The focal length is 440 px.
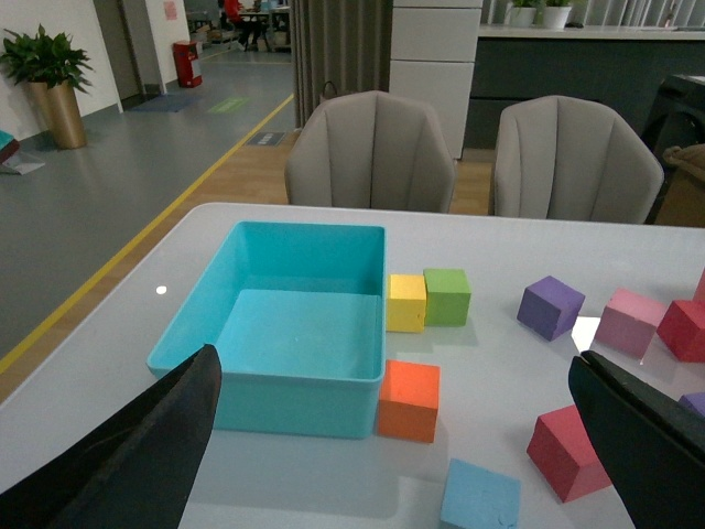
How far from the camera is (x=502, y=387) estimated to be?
0.539 metres

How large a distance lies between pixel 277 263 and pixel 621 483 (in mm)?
660

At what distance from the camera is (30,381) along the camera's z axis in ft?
1.784

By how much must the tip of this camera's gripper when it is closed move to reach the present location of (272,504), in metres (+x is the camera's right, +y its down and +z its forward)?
(-0.084, 0.200, 0.314)

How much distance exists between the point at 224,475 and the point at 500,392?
1.072 feet

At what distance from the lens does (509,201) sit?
1074 millimetres

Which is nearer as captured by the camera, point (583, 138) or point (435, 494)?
point (435, 494)

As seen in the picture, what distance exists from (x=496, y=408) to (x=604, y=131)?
0.875 meters

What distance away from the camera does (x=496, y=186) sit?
1.078m

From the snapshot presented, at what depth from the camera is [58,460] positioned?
65mm

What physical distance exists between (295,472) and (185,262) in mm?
472

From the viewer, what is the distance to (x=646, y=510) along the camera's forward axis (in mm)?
79

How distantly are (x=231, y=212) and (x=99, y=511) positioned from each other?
955 mm

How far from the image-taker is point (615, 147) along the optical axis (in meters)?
1.071

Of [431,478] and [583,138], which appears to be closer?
[431,478]

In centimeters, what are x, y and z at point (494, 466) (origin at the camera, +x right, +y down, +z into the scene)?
(14.6, 20.1, 44.8)

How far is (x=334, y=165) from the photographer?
1.169 meters

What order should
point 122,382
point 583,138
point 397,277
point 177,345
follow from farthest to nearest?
point 583,138
point 397,277
point 122,382
point 177,345

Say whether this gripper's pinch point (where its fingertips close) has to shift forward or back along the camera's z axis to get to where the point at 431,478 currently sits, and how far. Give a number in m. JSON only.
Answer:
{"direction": "forward", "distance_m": 0.335}

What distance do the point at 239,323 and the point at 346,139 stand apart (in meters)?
0.662

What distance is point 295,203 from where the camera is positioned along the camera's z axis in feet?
3.853

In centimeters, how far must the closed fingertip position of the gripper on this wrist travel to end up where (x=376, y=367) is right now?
41.5

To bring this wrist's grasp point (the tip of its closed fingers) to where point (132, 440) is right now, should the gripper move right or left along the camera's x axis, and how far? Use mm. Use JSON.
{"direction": "left", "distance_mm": 43}

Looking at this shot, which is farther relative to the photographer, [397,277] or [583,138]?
[583,138]

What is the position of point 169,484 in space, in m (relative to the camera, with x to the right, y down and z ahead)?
(-0.033, 0.039, 0.079)

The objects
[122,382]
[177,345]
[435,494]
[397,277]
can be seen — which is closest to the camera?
[435,494]

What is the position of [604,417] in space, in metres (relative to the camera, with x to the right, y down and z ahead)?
(0.051, 0.030, 0.089)
